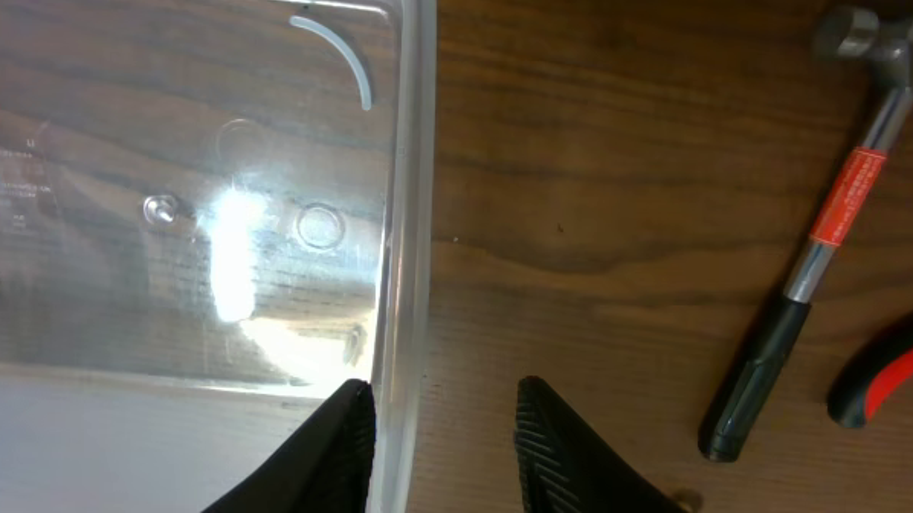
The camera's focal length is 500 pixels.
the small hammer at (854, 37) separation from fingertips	17.4 cm
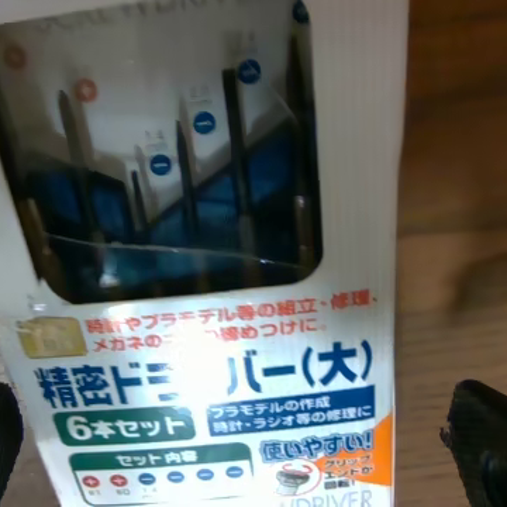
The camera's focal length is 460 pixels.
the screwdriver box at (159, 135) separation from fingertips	5.8 cm
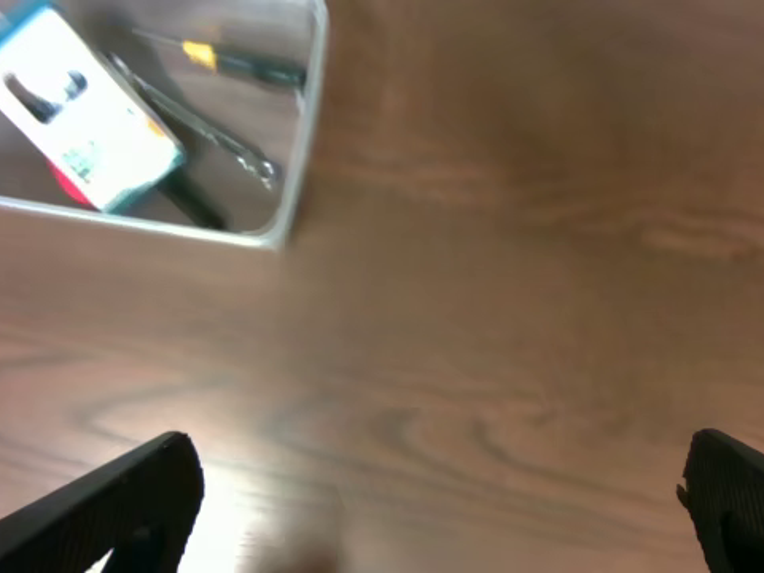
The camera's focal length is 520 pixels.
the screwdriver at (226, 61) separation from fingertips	43.8 cm
